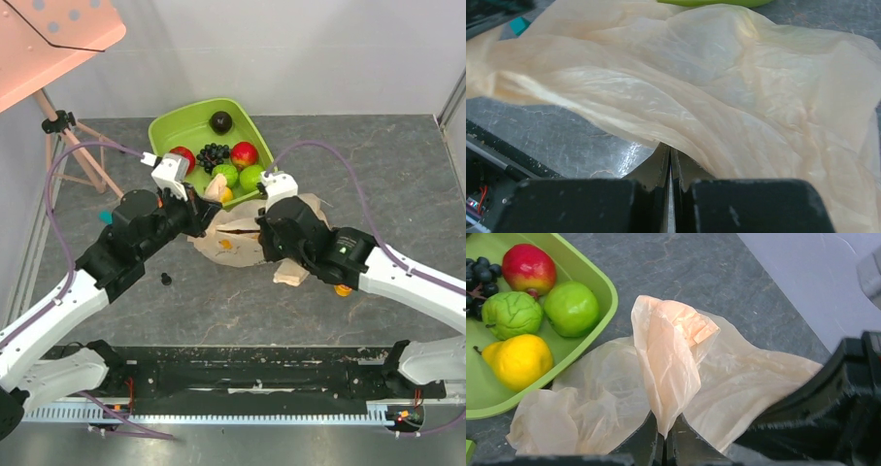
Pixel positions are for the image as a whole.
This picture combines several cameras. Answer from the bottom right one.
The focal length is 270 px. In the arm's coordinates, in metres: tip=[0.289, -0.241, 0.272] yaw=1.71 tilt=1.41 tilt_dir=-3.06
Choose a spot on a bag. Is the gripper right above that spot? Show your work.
Bag: pixel (670, 354)
Spot straight below the gripper: (666, 407)
Offset right in the picture ~ -0.015 m
Offset up in the picture ~ 0.001 m
Picture right, in the arm's axes = (cos(yaw), sin(yaw)) = (cos(1.71), sin(1.71)) = (-0.139, 0.990)
Picture up, in the arm's axes = (-sin(yaw), cos(yaw)) = (-0.990, -0.139)
Move = offset right * picture right + offset up * picture up = -0.015 * (-0.139, 0.990) + 0.001 * (-0.990, -0.139) = (0.001, -0.015) m
Target = tip + move = (0.289, -0.241) + (0.001, -0.015) = (0.290, -0.256) m
Distance to move = sqrt(0.001**2 + (-0.015)**2) = 0.015 m
Lined up (within 0.02 m)? 0.015 < 0.02, so yes
